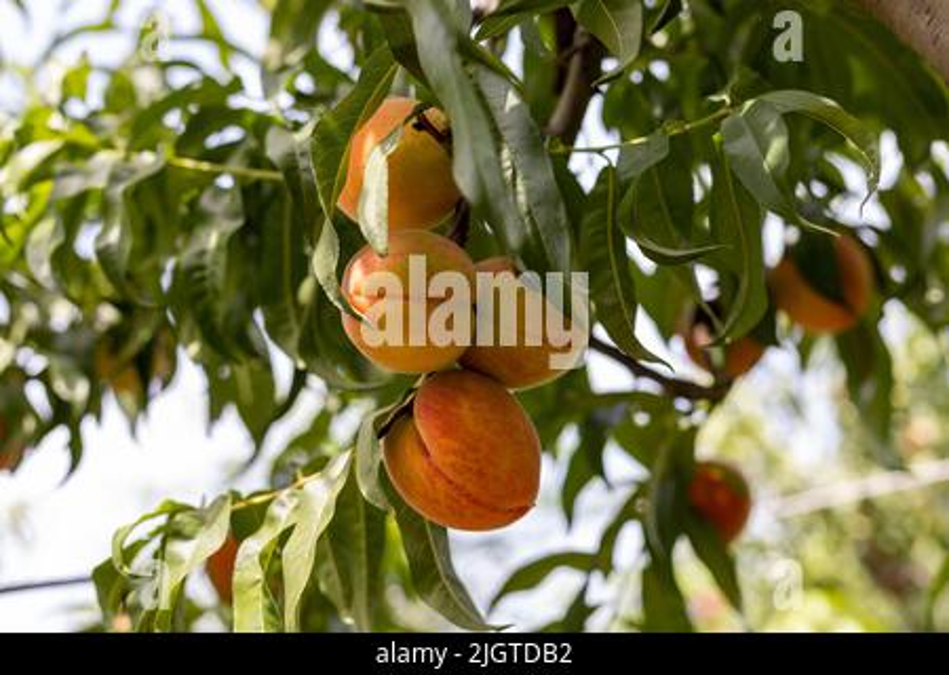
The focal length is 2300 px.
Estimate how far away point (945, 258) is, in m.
1.540
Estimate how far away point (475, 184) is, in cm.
80.5
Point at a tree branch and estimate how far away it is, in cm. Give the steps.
Location: (659, 378)
Opposite edges: (591, 346), (720, 399)
Span in the image = sqrt((720 - 591)**2 + (399 - 346)**2) = 139 px
Physical span ~ 8.1 cm
Distance from the camera = focal length * physical span / span in the image = 2300 * 8.1 / 139 = 134.0 cm
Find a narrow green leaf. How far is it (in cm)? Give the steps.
Location: (308, 534)
Opposite edges: (287, 629), (334, 458)
Span in the image = sqrt((334 - 287)**2 + (629 - 458)**2) = 177 px
Physical span ~ 7.7 cm
Distance from the camera = focal length * physical span / span in the image = 2300 * 7.7 / 177 = 100.1 cm
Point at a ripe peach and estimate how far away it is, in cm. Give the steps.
Location: (465, 454)
Opposite edges: (420, 387), (511, 522)
Span in the image = sqrt((511 - 420)**2 + (522 - 387)**2) = 163 px
Physical span ~ 6.7 cm
Distance from the camera = focal length * physical span / span in the image = 2300 * 6.7 / 163 = 94.5 cm
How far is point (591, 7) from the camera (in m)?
0.927
